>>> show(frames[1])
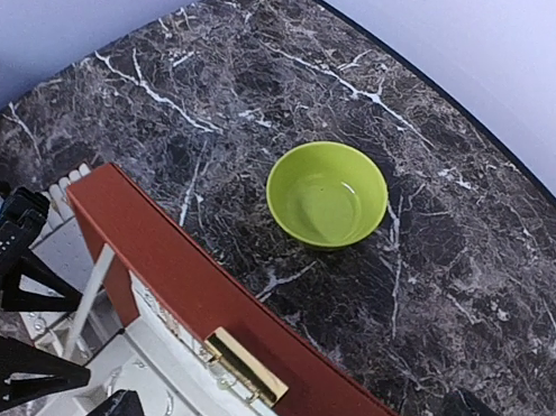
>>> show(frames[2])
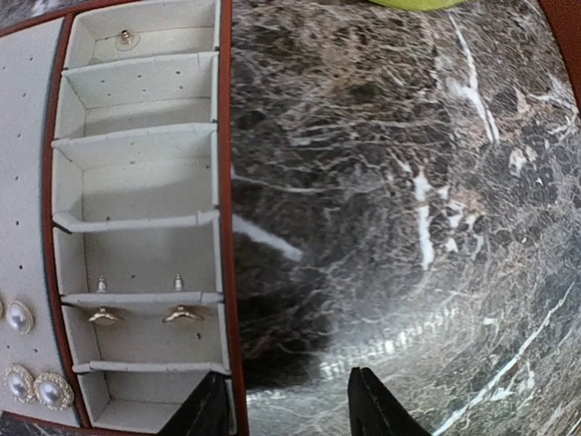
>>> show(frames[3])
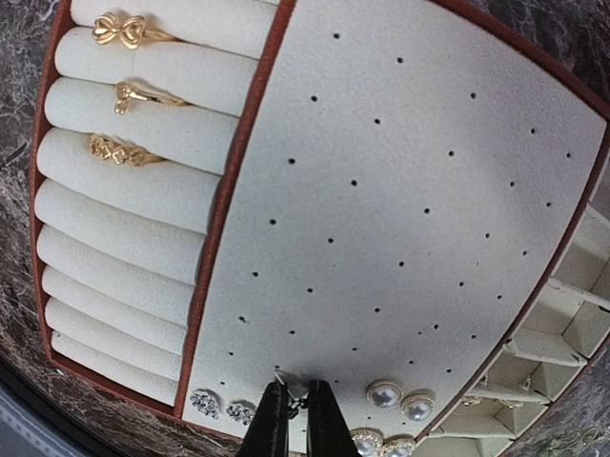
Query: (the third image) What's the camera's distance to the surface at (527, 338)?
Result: 9.6 centimetres.
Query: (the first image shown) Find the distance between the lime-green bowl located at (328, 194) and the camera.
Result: 39.6 centimetres.
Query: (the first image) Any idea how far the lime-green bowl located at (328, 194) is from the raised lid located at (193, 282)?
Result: 27.0 centimetres.
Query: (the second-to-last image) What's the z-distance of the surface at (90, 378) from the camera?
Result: 7.9 centimetres.
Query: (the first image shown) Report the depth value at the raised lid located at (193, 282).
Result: 14.3 centimetres.
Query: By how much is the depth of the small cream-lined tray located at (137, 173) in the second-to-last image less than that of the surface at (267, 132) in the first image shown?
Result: 35.6 centimetres.
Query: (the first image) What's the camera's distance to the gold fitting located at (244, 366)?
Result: 12.2 centimetres.
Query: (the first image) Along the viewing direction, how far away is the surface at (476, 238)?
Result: 38.6 centimetres.
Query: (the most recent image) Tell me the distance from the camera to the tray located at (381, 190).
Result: 7.0 centimetres.
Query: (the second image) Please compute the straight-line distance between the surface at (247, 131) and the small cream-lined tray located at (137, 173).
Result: 4.1 centimetres.
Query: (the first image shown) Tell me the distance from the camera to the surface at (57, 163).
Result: 43.8 centimetres.
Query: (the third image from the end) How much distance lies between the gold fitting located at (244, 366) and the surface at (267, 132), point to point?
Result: 35.9 centimetres.
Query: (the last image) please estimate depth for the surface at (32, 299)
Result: 12.0 centimetres.
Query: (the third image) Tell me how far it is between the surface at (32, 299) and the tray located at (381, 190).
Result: 16.1 centimetres.
